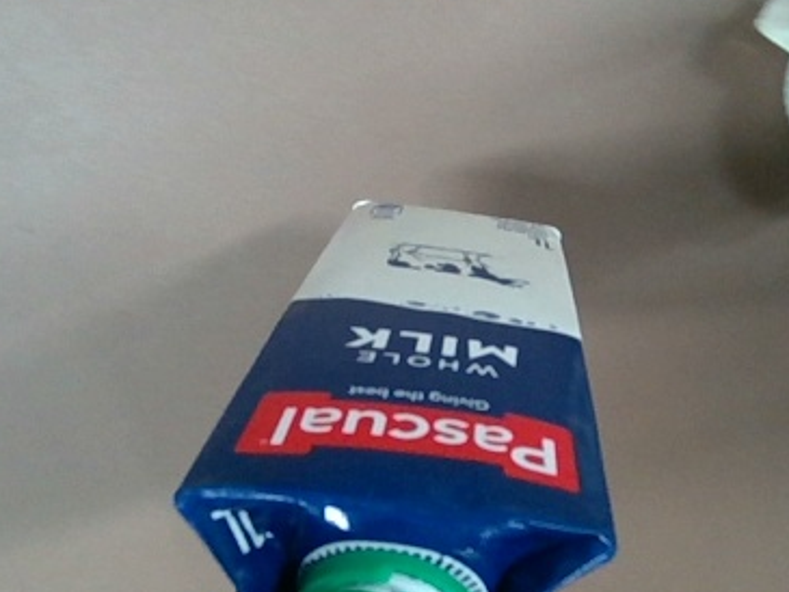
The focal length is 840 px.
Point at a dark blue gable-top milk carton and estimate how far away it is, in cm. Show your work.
Pixel: (392, 491)
Edges: (209, 543), (601, 476)
Span in pixels = √((601 − 209)² + (543 − 476)²) = 398 px
Real span ≈ 6.1 cm
Depth = focal length × real span / span in pixels = 840 × 6.1 / 398 = 12.9 cm
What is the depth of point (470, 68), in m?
0.376
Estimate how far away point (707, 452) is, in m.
0.445
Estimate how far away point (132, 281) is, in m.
0.400
